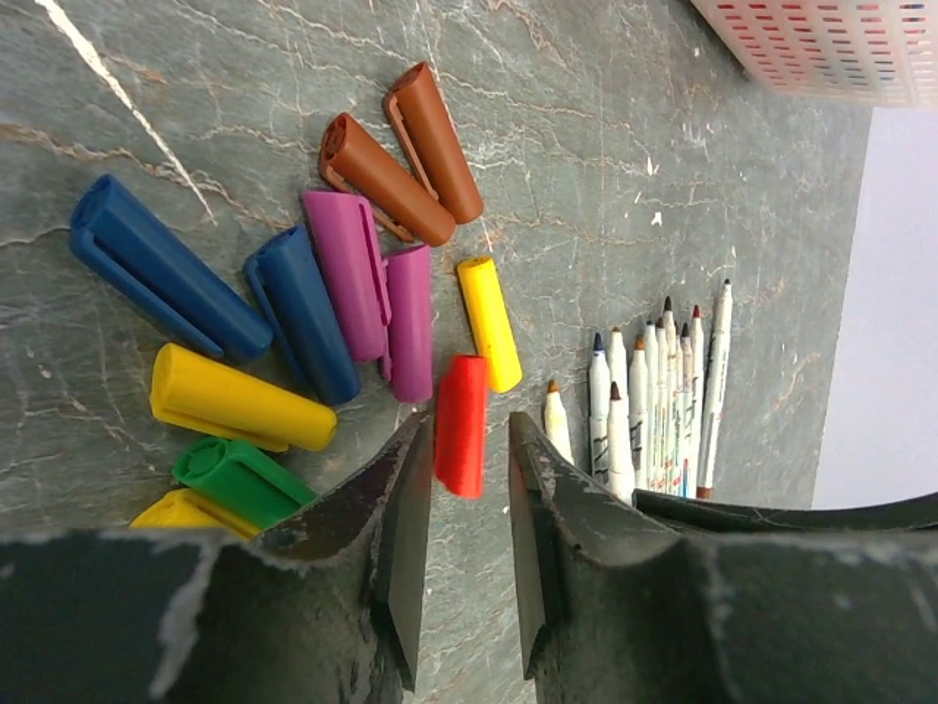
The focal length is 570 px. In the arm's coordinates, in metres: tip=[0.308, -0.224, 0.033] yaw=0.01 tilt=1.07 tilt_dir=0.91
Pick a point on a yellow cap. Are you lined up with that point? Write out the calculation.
Yellow cap: at (477, 272)
Where the gripper would land if lowered straight down: (408, 412)
Gap right in the image ≈ 0.018 m
Gap up in the image ≈ 0.040 m
Image right, in the arm's axes = (cos(yaw), sin(yaw)) = (cos(0.01), sin(0.01)) = (1.000, 0.010)
Image up, in the arm's axes = (-sin(yaw), cos(yaw)) = (-0.010, 1.000)
Move = gap right × image right + gap up × image up = 0.018 × (1.000, 0.010) + 0.040 × (-0.010, 1.000) = (0.018, 0.040) m
Target = tip + move = (0.308, -0.224) + (0.018, 0.040) = (0.326, -0.184) m
Length of the move = √(0.018² + 0.040²) = 0.044 m
Lined up (within 0.02 m)? 0.044 ≥ 0.02, so no
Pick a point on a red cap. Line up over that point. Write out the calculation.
Red cap: at (463, 387)
Where the gripper would land if lowered straight down: (408, 412)
Gap right in the image ≈ 0.012 m
Gap up in the image ≈ 0.007 m
Image right, in the arm's axes = (cos(yaw), sin(yaw)) = (cos(0.01), sin(0.01)) = (1.000, 0.010)
Image up, in the arm's axes = (-sin(yaw), cos(yaw)) = (-0.010, 1.000)
Move = gap right × image right + gap up × image up = 0.012 × (1.000, 0.010) + 0.007 × (-0.010, 1.000) = (0.012, 0.007) m
Target = tip + move = (0.308, -0.224) + (0.012, 0.007) = (0.320, -0.217) m
Length of the move = √(0.012² + 0.007²) = 0.014 m
Lined up before moving (within 0.02 m)? 0.014 < 0.02, so yes
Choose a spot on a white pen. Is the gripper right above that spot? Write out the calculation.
White pen: at (724, 307)
Where the gripper would land if lowered straight down: (408, 412)
Gap right in the image ≈ 0.237 m
Gap up in the image ≈ 0.022 m
Image right, in the arm's axes = (cos(yaw), sin(yaw)) = (cos(0.01), sin(0.01)) = (1.000, 0.010)
Image up, in the arm's axes = (-sin(yaw), cos(yaw)) = (-0.010, 1.000)
Move = gap right × image right + gap up × image up = 0.237 × (1.000, 0.010) + 0.022 × (-0.010, 1.000) = (0.237, 0.024) m
Target = tip + move = (0.308, -0.224) + (0.237, 0.024) = (0.545, -0.200) m
Length of the move = √(0.237² + 0.024²) = 0.238 m
Lined up (within 0.02 m)? 0.238 ≥ 0.02, so no
